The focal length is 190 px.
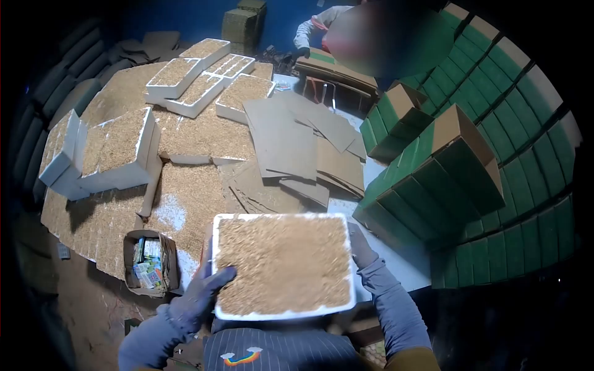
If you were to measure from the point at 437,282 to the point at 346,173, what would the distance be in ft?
2.299

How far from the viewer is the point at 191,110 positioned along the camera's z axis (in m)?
0.623

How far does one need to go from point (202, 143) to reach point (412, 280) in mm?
1056

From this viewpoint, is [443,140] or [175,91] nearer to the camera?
[443,140]

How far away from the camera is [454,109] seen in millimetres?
343

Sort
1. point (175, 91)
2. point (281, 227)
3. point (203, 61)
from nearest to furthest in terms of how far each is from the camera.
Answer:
point (281, 227), point (175, 91), point (203, 61)

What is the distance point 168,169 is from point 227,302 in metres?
0.615

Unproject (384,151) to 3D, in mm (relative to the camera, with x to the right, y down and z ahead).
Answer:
(418, -196, 853)

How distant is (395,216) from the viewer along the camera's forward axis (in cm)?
58.5

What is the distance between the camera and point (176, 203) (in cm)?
59.0

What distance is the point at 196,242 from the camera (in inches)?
21.30

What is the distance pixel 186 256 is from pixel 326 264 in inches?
19.27

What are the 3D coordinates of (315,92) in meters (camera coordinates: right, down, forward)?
(0.081, -0.496, 0.867)

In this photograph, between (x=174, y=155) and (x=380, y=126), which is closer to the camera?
(x=174, y=155)

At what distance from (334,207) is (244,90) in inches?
23.78

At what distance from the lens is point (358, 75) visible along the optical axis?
2.709 ft

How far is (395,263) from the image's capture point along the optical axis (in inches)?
27.92

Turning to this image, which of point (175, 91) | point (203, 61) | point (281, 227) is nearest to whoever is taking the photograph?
point (281, 227)

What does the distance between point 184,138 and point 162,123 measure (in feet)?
0.585

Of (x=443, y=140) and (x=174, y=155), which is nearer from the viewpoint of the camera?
(x=443, y=140)

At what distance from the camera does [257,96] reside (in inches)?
27.17

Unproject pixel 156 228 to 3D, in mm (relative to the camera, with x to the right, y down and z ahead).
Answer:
(-512, 134, 531)

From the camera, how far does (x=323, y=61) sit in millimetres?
820
